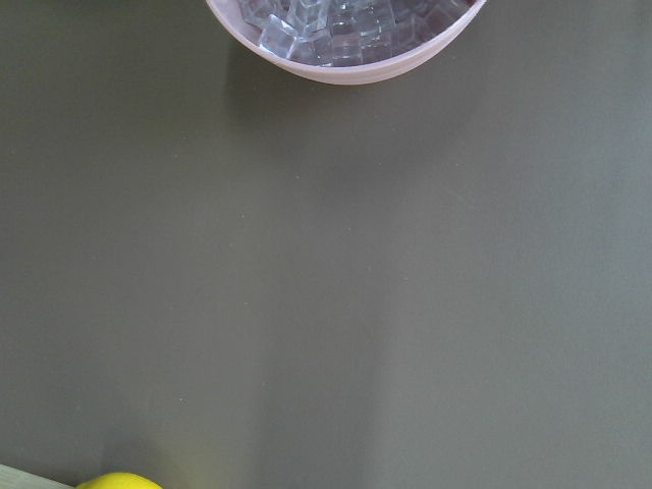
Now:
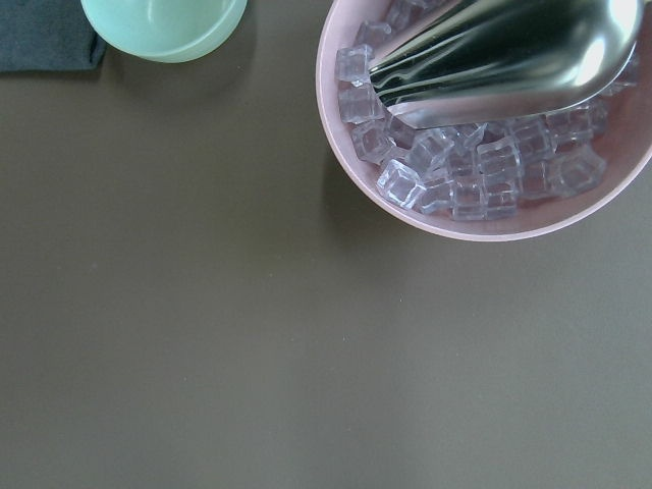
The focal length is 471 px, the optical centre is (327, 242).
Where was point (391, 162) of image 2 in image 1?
[270, 17]
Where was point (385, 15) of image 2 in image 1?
out of view
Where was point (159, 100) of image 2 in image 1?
out of view
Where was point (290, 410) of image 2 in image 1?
[189, 285]
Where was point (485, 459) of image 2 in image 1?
[372, 329]
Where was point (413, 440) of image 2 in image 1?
[304, 312]
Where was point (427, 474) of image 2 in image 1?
[316, 345]
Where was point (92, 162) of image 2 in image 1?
[13, 51]
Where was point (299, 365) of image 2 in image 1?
[198, 241]
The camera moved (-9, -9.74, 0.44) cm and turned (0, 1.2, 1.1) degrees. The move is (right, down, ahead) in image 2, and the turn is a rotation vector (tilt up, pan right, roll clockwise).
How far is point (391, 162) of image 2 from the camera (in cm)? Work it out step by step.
Match in image 1: (270, 17)
Lens distortion: small
Corrected for the turn = (270, 17) rotated by (0, -1.2, -1.1) degrees = (256, 18)
Shift in y = 18 − 162 = -144 px
Pixels from centre = 18 − 242 = -224 px
Depth = (focal length × move down − pixels from centre × move ahead) / shift = (471 × (-9.74) − (-224) × 0.44) / (-144) = (-4587.54 − (-98.56)) / (-144) = -4488.98 / (-144) = 31.2 cm
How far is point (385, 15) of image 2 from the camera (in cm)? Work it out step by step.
Match in image 1: out of view, so can't triangulate
Depth ≈ 31.3 cm
